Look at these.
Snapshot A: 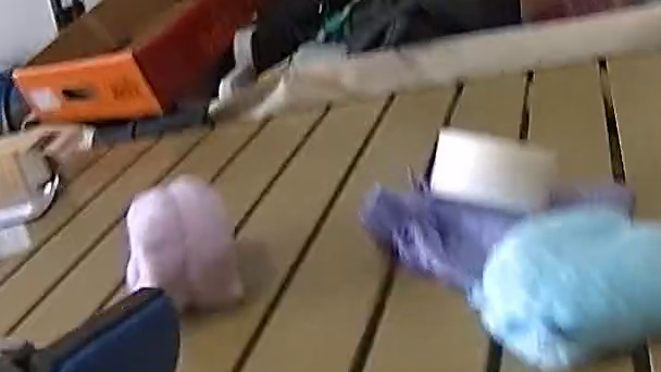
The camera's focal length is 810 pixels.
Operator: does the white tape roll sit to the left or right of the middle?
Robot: right
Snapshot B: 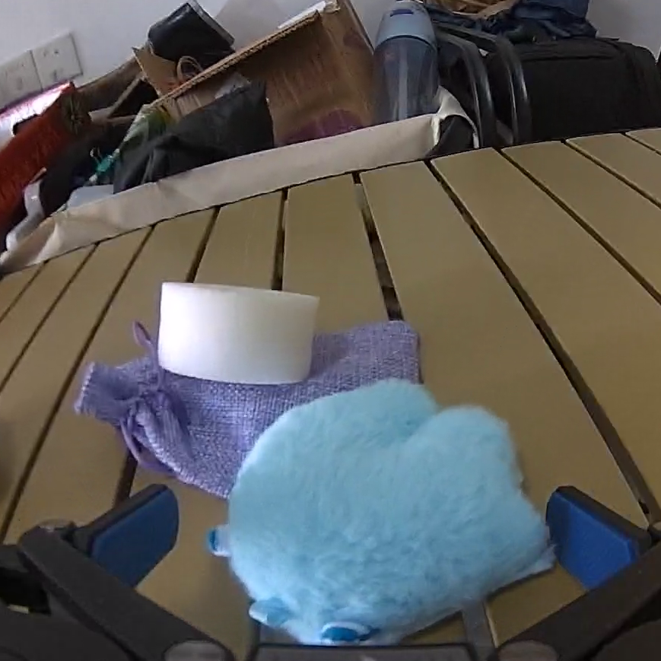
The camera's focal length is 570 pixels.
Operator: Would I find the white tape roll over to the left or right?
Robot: left
